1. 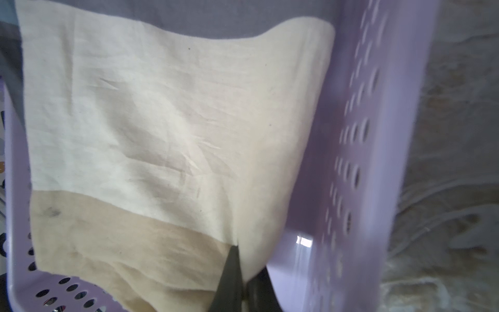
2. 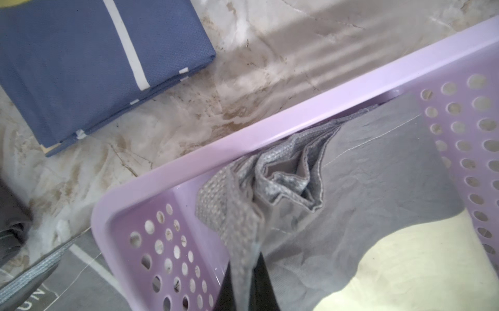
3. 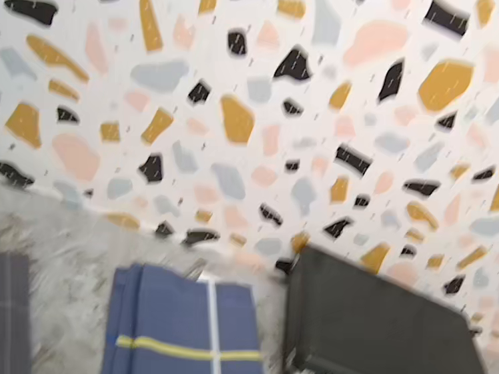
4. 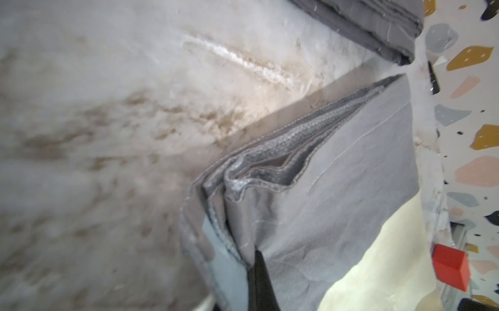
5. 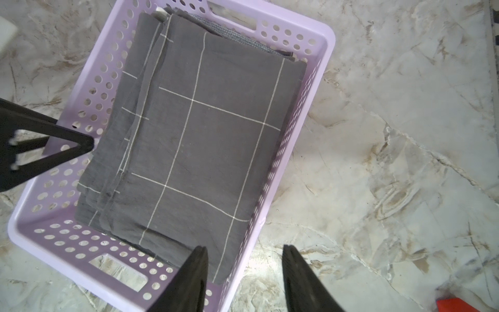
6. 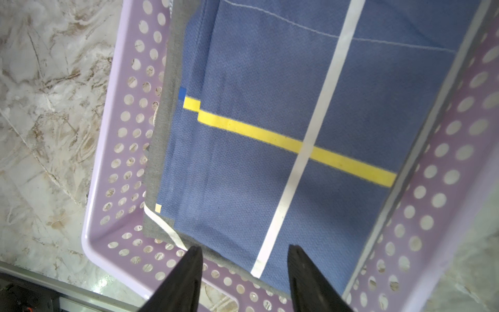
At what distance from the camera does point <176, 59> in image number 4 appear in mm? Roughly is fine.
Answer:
Somewhere near 75 mm.
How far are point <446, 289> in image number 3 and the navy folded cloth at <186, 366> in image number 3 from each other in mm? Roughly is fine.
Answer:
Best guess: 445 mm.
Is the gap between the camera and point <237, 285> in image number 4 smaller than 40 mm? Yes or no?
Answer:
no
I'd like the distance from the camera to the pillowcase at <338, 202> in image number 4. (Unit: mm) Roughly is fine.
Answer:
The depth is 124 mm.
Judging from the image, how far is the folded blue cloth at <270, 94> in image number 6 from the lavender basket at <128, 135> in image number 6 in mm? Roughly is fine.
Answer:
Somewhere around 138 mm.
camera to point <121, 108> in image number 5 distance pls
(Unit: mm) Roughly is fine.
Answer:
Estimated at 223 mm.
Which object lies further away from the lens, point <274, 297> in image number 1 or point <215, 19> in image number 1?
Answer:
Point <215, 19> in image number 1 is farther.
